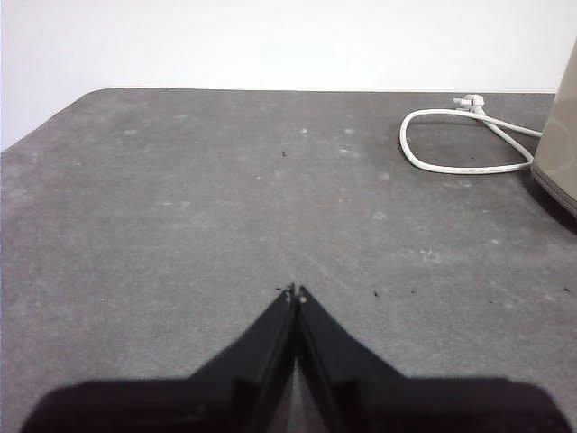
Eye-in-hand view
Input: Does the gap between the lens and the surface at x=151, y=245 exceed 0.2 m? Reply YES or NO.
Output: YES.
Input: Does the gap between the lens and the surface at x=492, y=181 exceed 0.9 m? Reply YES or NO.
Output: NO.
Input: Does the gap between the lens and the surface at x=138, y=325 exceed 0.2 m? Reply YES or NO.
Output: YES.
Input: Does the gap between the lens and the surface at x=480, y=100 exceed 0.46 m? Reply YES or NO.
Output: YES.
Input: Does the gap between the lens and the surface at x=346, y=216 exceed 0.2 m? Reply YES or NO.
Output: YES.
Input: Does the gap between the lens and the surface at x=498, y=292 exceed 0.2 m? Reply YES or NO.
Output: YES.
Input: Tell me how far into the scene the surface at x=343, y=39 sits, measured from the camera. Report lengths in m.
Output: 0.701
